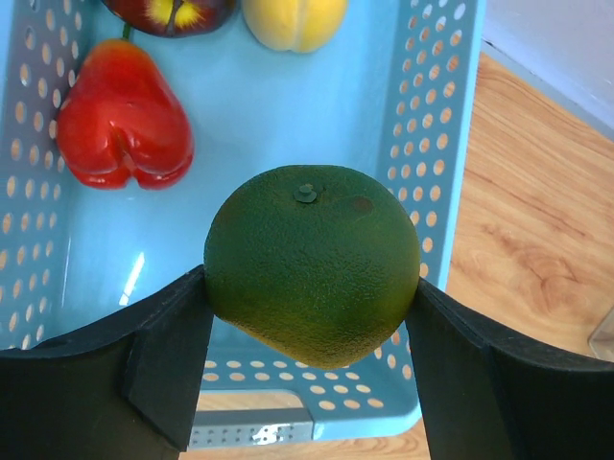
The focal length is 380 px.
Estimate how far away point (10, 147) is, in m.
0.145
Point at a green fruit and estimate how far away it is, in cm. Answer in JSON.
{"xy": [312, 248], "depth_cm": 10.7}
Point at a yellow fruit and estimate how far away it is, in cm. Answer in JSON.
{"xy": [301, 26], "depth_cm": 20.6}
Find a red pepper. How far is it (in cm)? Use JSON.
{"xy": [125, 128], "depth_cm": 16.9}
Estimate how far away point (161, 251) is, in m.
0.232
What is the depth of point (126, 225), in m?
0.224
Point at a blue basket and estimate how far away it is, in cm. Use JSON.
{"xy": [376, 104], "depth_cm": 27.1}
